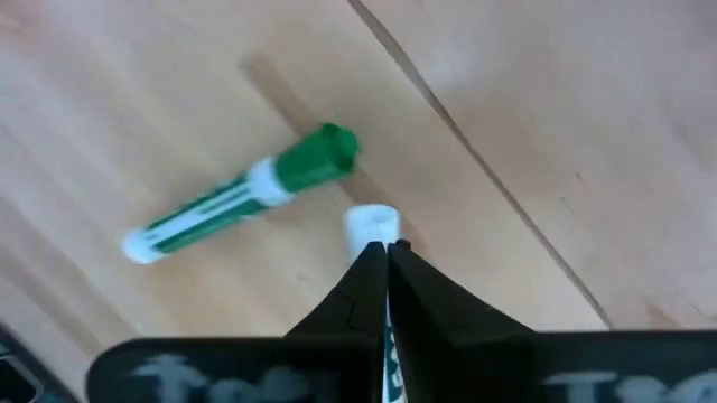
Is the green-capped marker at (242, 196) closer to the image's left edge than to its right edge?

yes

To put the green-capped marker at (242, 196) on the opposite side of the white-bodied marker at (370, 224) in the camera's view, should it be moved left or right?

right

